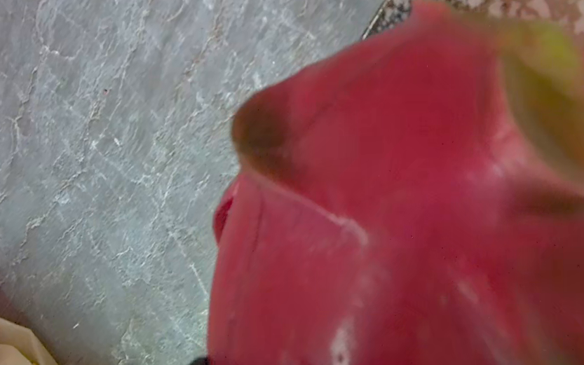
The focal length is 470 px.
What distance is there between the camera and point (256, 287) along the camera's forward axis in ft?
0.272

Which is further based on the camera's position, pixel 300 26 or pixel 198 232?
pixel 198 232

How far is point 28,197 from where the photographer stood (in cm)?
30.6

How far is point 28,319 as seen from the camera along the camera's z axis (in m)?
0.336

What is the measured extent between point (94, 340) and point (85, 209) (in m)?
0.070

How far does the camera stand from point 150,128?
232 millimetres

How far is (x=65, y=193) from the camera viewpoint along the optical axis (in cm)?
28.4

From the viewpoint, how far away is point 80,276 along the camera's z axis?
293 millimetres

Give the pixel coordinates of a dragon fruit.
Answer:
(411, 256)

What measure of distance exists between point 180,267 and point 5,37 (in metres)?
0.155

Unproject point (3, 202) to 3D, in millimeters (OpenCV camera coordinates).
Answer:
(-161, 8, 323)

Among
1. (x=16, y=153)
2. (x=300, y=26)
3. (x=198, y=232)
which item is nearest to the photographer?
(x=300, y=26)

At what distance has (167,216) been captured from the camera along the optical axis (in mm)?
239

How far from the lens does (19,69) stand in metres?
0.283

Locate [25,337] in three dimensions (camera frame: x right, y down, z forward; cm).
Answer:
(-14.7, 8.0, 32.8)

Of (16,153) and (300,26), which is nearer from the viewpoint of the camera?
(300,26)

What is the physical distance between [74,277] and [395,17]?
238 millimetres

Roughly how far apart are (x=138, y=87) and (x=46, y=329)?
167 mm
